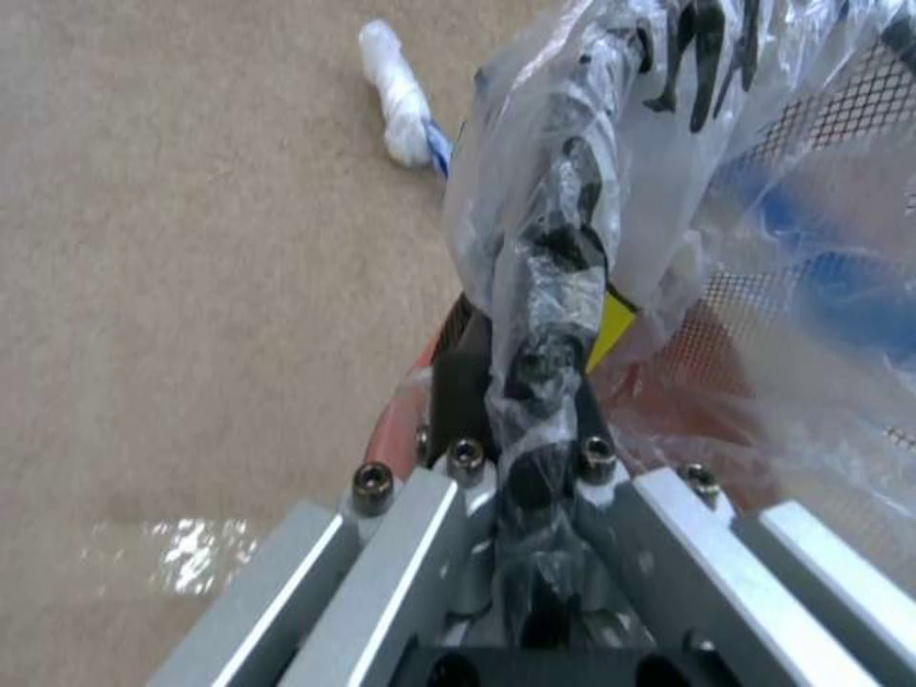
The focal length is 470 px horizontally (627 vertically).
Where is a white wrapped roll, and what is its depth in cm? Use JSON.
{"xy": [401, 95], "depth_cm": 51.7}
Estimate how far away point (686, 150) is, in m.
0.110
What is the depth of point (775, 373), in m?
0.183
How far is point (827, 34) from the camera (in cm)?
11.9
